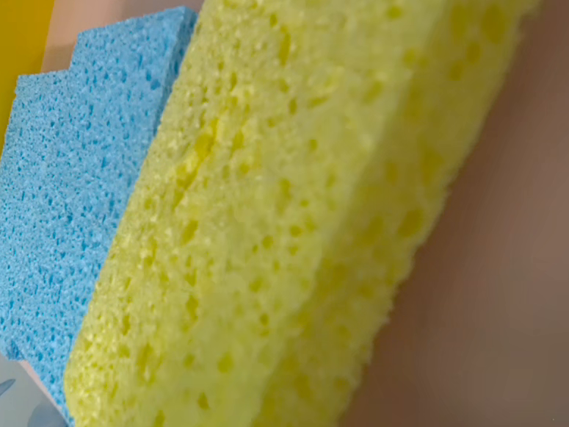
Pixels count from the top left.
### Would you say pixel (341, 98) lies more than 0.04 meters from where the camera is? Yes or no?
yes

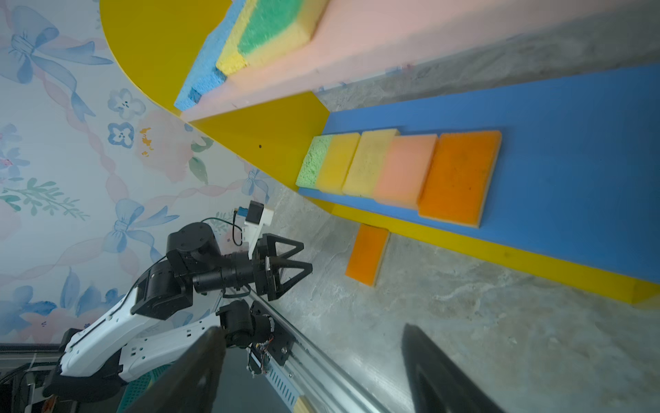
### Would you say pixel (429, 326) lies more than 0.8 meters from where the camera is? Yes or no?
no

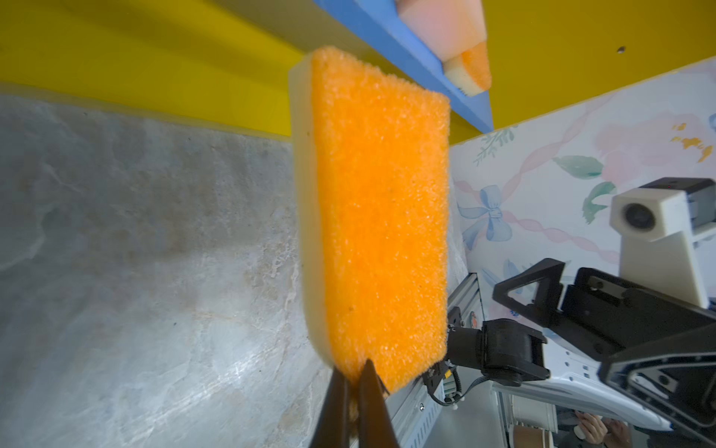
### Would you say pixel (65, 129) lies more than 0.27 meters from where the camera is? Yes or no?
no

